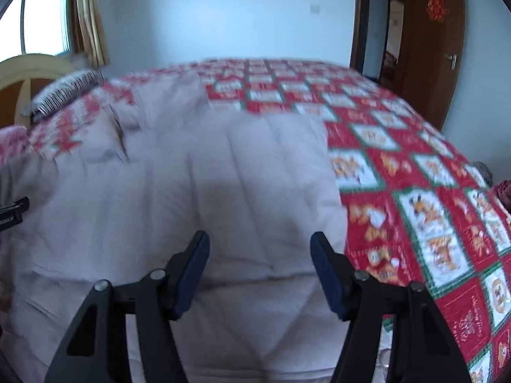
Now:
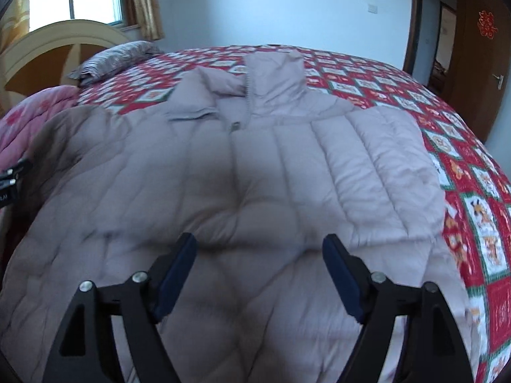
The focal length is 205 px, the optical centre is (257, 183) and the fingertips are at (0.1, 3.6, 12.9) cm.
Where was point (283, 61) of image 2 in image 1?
[173, 87]
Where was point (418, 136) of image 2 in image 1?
[313, 140]
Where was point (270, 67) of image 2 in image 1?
[160, 96]
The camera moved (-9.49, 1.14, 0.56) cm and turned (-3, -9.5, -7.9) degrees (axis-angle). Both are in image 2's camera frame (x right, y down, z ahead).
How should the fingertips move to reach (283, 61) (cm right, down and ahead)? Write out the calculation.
In image 1: (173, 87)
Lens distortion: too large to triangulate
Estimated depth ~ 26.4 cm
Right of the camera ~ 3.9 cm
Down from the camera ~ -18.2 cm
Offset = (right, down, depth) - fingertips = (3.9, -18.2, 26.4) - (0.1, 3.6, 12.9) = (3.8, -21.8, 13.5) cm
Between the fingers? no
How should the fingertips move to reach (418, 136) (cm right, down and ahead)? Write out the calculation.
In image 1: (313, 140)
Lens distortion: too large to triangulate
Estimated depth ~ 18.2 cm
Right of the camera ~ 19.0 cm
Down from the camera ~ -5.5 cm
Offset = (right, down, depth) - fingertips = (19.0, -5.5, 18.2) - (0.1, 3.6, 12.9) = (18.9, -9.1, 5.3) cm
Between the fingers? no
